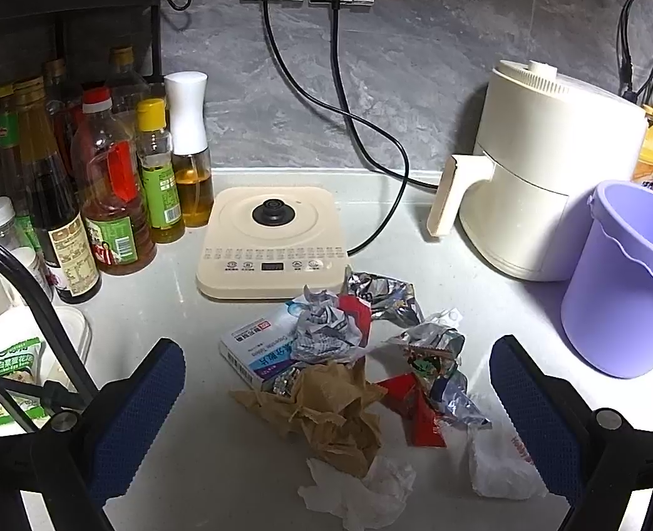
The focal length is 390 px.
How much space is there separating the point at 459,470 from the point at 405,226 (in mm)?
372

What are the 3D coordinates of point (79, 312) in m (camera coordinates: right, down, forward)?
(-0.260, 0.054, 0.344)

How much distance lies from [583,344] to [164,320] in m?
0.456

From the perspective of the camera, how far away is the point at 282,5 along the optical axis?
0.422 m

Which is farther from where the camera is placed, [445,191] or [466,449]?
[445,191]

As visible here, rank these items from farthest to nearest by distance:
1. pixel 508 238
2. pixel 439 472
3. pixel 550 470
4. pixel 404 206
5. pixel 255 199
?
1. pixel 404 206
2. pixel 255 199
3. pixel 508 238
4. pixel 439 472
5. pixel 550 470

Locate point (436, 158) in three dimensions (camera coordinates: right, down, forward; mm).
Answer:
(179, -172, 589)

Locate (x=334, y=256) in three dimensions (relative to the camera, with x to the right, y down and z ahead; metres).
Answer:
(0.009, -0.010, 0.444)

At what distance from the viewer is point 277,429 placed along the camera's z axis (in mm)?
277

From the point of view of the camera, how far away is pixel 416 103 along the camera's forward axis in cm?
52.9

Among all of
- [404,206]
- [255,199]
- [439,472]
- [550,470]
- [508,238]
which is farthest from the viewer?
[404,206]

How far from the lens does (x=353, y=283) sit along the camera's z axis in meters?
0.401

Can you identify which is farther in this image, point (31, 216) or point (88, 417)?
point (31, 216)

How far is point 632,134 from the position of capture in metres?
0.330

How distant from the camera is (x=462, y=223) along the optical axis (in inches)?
21.66

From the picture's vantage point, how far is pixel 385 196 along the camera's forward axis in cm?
60.4

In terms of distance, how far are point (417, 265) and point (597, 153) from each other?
26.7 centimetres

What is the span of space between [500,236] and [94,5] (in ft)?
1.684

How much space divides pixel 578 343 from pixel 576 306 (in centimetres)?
4.2

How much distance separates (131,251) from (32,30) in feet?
1.163

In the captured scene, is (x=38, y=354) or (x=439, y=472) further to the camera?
(x=38, y=354)

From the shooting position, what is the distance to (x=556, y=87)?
1.074ft

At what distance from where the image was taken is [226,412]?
306 millimetres
